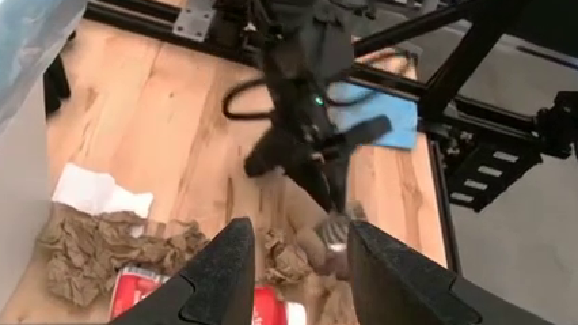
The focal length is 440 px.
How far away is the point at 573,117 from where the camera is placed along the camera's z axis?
76.0 cm

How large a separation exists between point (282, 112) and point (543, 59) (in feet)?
9.081

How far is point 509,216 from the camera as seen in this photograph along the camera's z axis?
1847 millimetres

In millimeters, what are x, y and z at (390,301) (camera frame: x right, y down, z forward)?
(18, 25, 80)

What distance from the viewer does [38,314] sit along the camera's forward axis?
1.330 feet

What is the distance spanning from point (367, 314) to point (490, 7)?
633mm

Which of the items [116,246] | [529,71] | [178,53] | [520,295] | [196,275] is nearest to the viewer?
[196,275]

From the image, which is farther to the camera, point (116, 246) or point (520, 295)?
point (520, 295)

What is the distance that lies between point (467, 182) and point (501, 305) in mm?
863

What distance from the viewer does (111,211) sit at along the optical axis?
1.614 feet

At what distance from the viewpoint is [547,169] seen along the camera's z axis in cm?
214.8

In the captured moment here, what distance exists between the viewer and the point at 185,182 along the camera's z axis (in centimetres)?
54.7

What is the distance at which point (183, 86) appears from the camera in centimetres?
65.0

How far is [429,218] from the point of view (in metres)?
0.638

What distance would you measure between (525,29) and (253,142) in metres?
2.473

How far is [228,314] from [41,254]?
0.452 meters

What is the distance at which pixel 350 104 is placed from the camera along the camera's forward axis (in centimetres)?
69.9

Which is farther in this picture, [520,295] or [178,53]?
[520,295]

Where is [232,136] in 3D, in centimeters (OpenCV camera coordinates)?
(-8.0, -3.6, 61.8)

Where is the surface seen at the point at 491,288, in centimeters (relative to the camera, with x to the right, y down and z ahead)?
(71.4, 44.6, 157.9)

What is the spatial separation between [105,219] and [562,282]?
179.3 centimetres

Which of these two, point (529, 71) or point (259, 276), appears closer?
point (259, 276)

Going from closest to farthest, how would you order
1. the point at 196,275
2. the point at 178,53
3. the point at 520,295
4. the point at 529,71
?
the point at 196,275 < the point at 178,53 < the point at 520,295 < the point at 529,71
